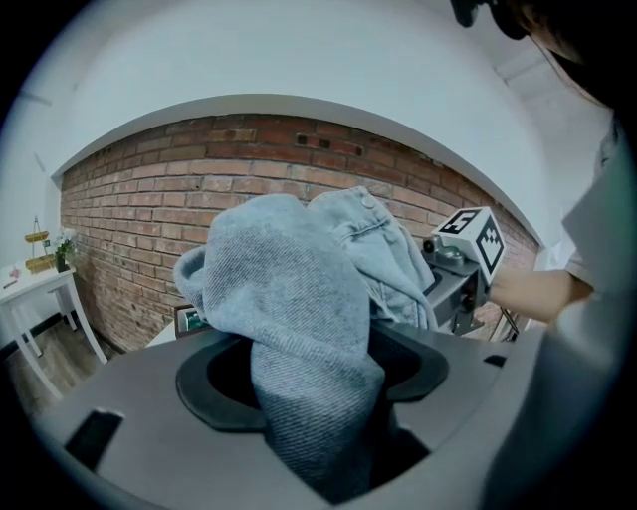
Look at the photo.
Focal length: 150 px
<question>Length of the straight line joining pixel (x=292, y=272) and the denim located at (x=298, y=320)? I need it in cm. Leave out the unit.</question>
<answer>2.1</answer>
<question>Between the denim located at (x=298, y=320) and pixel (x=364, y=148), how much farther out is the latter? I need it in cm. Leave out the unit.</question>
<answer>38.6</answer>
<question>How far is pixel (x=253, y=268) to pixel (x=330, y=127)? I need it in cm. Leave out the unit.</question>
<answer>56.4</answer>
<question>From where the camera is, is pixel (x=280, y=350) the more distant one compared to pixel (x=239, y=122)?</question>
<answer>No</answer>
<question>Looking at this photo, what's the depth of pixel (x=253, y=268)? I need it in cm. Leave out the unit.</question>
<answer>6.6</answer>
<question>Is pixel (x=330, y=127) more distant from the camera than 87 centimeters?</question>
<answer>No</answer>
